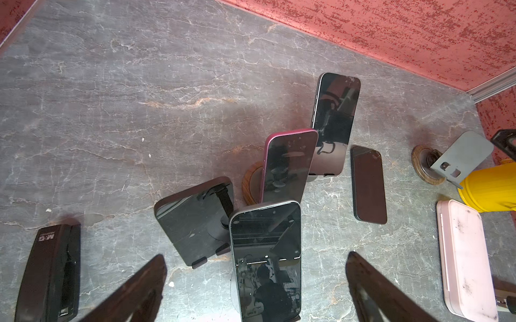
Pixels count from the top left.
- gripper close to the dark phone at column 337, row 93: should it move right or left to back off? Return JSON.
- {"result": "left"}
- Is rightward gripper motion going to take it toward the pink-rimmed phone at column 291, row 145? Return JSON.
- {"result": true}
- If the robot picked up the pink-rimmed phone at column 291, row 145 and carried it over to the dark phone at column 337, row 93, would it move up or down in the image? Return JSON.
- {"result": "up"}
